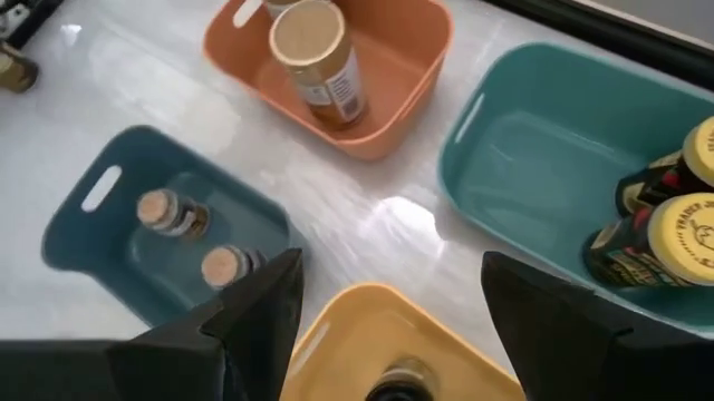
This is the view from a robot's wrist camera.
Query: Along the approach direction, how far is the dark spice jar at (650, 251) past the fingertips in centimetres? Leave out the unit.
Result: 8.8
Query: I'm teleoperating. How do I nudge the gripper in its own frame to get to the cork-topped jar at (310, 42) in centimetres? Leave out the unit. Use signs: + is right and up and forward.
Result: [-4.8, 7.3, 20.1]
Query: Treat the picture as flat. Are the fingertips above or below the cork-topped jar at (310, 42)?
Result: below
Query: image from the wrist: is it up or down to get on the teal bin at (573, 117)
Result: up
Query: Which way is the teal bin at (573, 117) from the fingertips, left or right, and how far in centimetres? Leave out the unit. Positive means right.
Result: 17.3
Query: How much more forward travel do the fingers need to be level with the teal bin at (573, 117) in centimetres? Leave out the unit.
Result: 22.0
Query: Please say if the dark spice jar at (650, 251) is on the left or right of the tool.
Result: right
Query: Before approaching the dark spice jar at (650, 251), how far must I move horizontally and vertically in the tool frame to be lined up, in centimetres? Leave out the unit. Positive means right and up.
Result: [15.7, -4.3]
